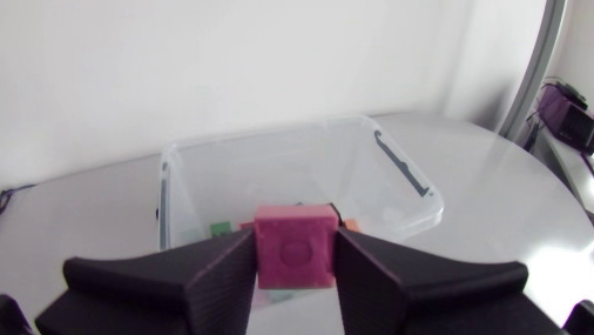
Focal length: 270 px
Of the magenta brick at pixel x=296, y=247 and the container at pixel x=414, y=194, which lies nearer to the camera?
The closer one is the magenta brick.
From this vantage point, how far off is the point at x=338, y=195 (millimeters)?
It's 443 millimeters away.
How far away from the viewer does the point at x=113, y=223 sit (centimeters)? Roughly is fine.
Depth: 40 centimeters.
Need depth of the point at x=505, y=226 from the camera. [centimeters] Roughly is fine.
44 centimeters from the camera.
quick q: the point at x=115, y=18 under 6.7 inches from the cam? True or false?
False.
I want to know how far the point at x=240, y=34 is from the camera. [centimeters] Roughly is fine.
About 46 centimeters.
